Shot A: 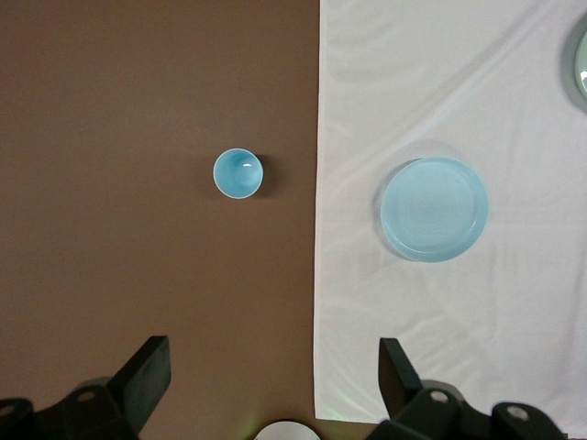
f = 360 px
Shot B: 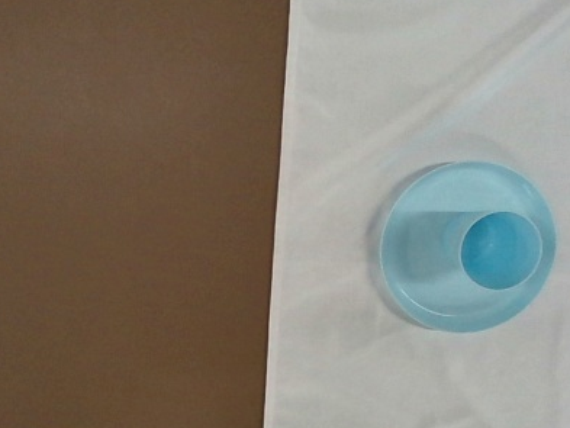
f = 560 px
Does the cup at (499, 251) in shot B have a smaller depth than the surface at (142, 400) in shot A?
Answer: no
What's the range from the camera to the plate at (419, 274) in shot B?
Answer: around 61.6 cm
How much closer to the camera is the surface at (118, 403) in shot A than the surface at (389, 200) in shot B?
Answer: 50.1 cm
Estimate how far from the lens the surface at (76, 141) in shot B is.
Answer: around 59.4 cm
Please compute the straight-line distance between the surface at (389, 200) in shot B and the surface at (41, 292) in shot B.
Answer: around 39.8 cm
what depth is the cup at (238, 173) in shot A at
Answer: around 62.4 cm
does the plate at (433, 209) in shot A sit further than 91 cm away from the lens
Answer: no
